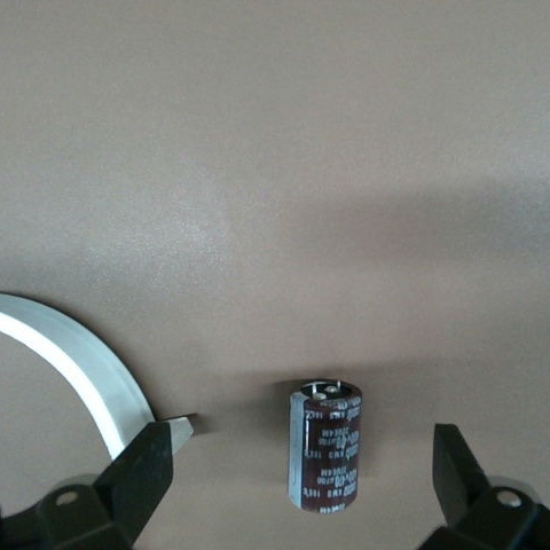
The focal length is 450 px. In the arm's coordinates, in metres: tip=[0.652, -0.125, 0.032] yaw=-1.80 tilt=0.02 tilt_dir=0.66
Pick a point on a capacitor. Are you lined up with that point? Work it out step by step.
Capacitor: at (324, 407)
Where the gripper would land: (304, 437)
Error right in the picture ≈ 0.008 m
Error up in the picture ≈ 0.012 m
Picture right, in the arm's axes = (cos(yaw), sin(yaw)) = (cos(-1.80), sin(-1.80)) = (-0.227, -0.974)
Picture up, in the arm's axes = (-sin(yaw), cos(yaw)) = (0.974, -0.227)
Move = error right * picture right + error up * picture up = 0.008 * (-0.227, -0.974) + 0.012 * (0.974, -0.227) = (0.010, -0.011) m
New position = tip + move = (0.652, -0.125) + (0.010, -0.011) = (0.662, -0.136) m
Distance to move = sqrt(0.010^2 + (-0.011)^2) = 0.015 m
Lined up (within 0.02 m)? 0.015 < 0.02, so yes
